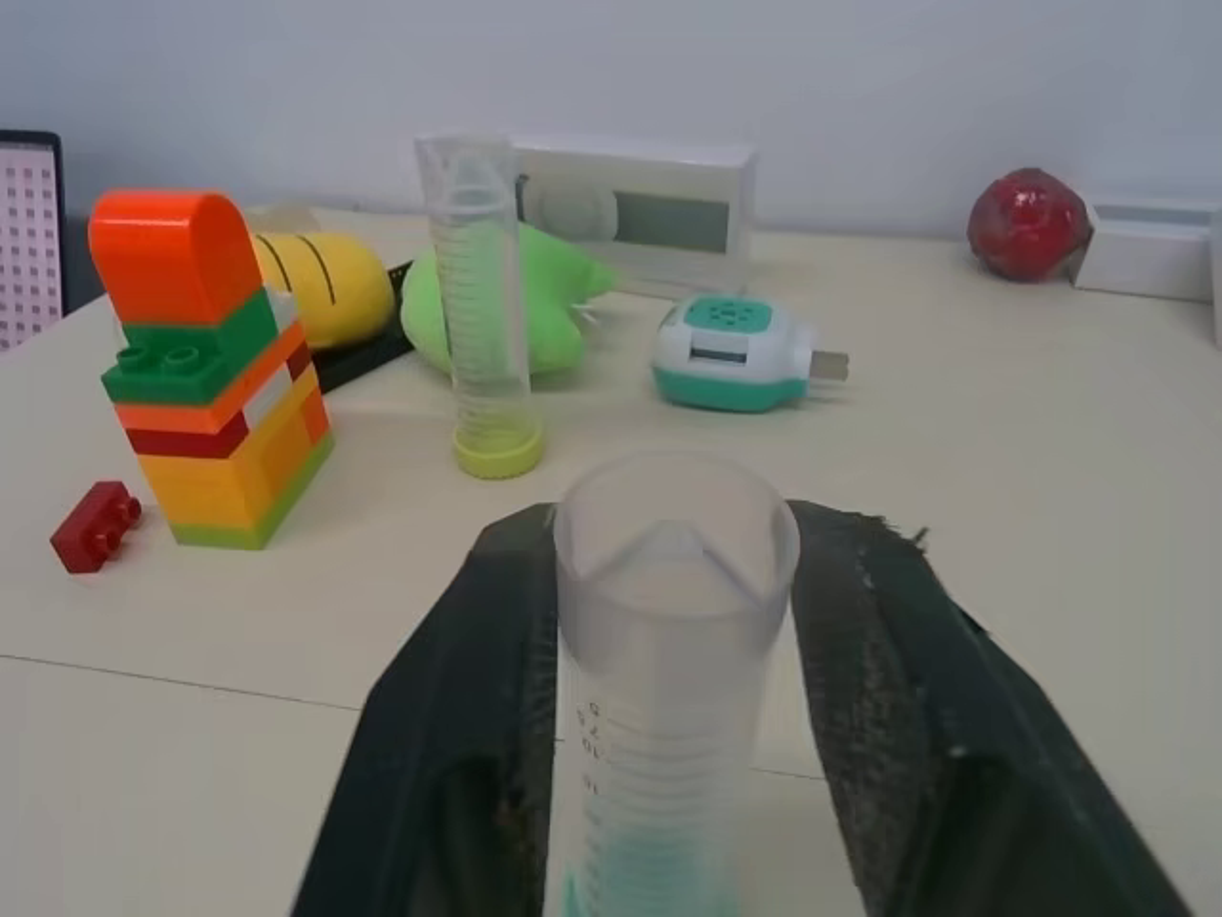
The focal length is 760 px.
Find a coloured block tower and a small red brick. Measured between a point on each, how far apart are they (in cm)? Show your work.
Coloured block tower: pixel (201, 365), depth ≈ 23.6 cm
Small red brick: pixel (94, 526), depth ≈ 26.2 cm
Gap across the image ≈ 7.5 cm
Depth gap = 26.2 − 23.6 = 2.6 cm
Straight-line distance = √(gap across the image² + depth gap²) = √(7.5² + 2.6²) = 7.9 cm
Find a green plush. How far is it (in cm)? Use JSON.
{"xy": [545, 308], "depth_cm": 34.2}
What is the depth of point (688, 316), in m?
0.34
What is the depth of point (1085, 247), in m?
0.45
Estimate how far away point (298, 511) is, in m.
0.29
